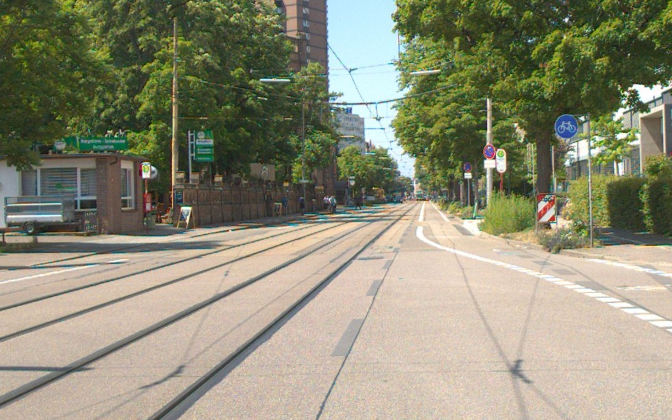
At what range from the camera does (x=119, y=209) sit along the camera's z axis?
48.9m

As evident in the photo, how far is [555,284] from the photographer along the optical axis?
16974 millimetres

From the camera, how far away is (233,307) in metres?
15.5

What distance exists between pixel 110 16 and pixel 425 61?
2089 cm

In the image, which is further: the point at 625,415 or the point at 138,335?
the point at 138,335

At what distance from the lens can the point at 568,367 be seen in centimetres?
889

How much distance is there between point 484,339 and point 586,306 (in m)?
3.08

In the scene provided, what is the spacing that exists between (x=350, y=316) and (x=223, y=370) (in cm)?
388

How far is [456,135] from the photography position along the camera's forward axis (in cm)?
6492

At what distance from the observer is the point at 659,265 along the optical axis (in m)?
20.6

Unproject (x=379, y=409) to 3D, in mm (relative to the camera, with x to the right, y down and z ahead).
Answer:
(311, 1350, 7510)

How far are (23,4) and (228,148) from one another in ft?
137

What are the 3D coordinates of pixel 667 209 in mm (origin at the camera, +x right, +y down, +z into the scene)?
(9665, -24, 30372)

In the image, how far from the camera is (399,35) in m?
36.1

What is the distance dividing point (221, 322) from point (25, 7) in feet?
81.8

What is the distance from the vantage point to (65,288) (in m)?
20.2

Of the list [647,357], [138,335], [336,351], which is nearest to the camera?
[647,357]

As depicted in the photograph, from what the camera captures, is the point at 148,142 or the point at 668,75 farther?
the point at 148,142

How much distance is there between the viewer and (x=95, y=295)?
1843cm

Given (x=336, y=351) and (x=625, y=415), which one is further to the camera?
(x=336, y=351)

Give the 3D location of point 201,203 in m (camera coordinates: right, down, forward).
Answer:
(-7.81, -0.39, 62.27)

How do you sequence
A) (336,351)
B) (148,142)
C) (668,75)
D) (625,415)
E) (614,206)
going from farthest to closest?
(148,142) > (614,206) > (668,75) > (336,351) > (625,415)

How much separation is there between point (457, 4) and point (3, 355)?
949 inches
